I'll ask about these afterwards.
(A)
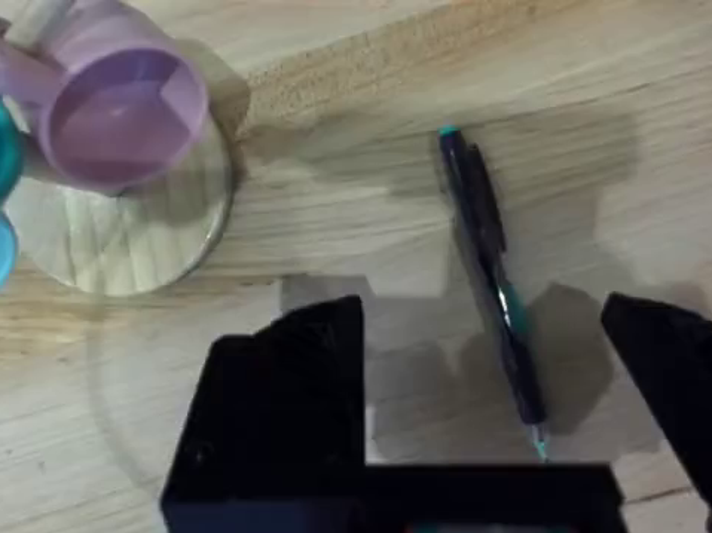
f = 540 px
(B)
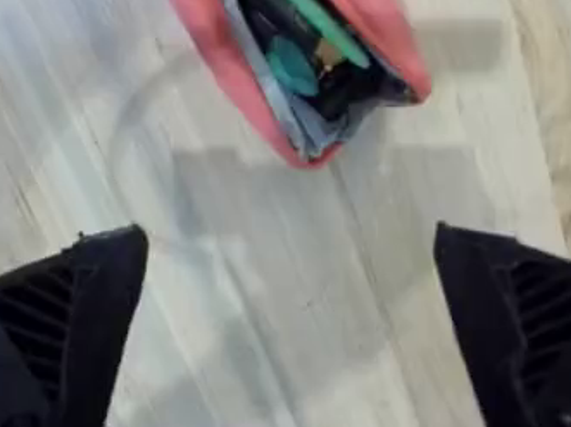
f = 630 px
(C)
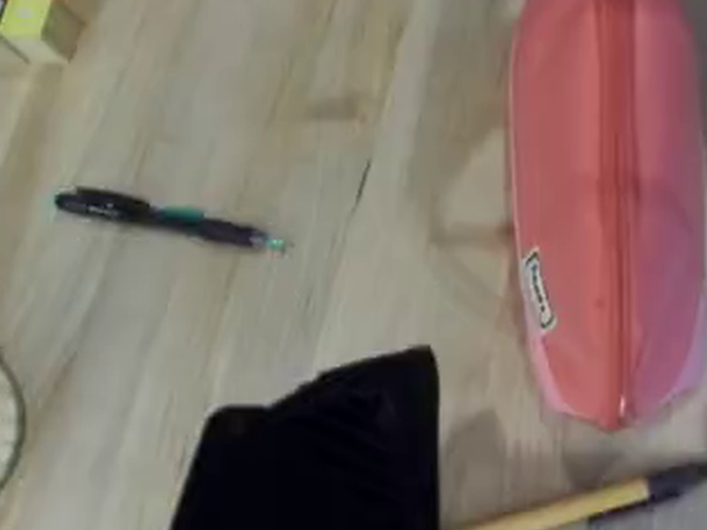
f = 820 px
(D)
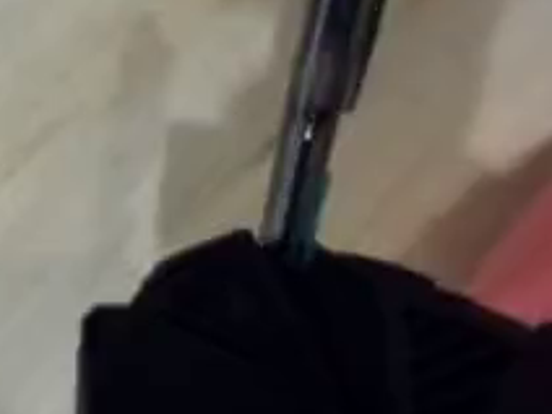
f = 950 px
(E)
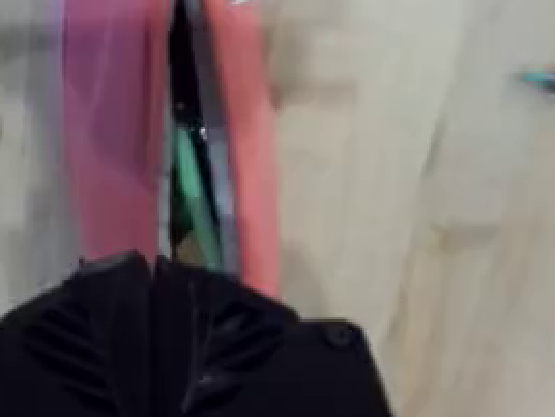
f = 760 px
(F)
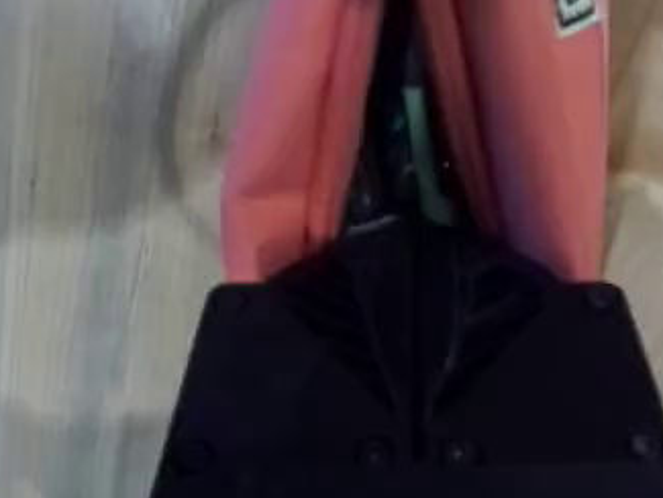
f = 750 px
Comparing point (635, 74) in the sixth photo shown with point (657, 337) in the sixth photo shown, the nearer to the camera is point (635, 74) in the sixth photo shown.
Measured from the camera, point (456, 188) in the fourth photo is 13.4 inches away.
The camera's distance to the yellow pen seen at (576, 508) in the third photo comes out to 14.5 inches.
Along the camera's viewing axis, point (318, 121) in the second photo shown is 14.2 inches out.
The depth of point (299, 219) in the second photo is 16.8 inches.
